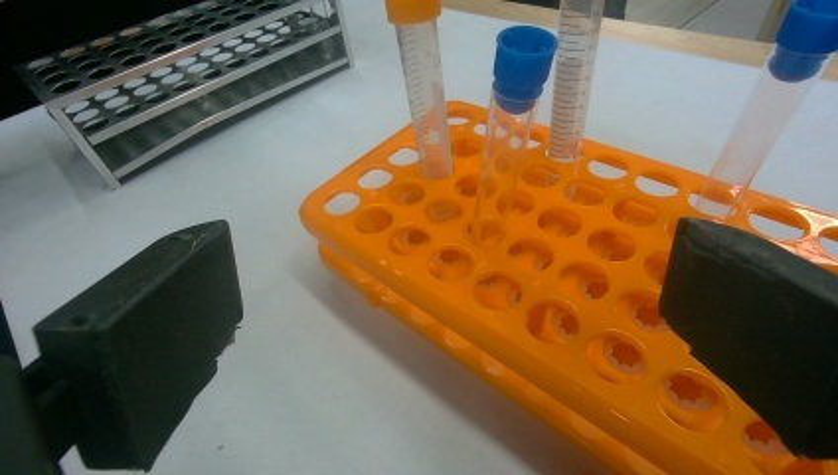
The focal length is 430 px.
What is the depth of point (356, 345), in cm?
20.7
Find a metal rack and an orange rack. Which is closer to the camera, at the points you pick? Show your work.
Metal rack: at (105, 105), depth ≈ 32.6 cm
Orange rack: at (534, 305), depth ≈ 15.3 cm
Comparison: 15.3 < 32.6
Closer: orange rack
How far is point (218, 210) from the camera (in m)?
0.294
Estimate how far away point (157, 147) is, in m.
0.337
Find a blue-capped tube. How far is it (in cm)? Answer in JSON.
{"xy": [528, 44], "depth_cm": 11.7}
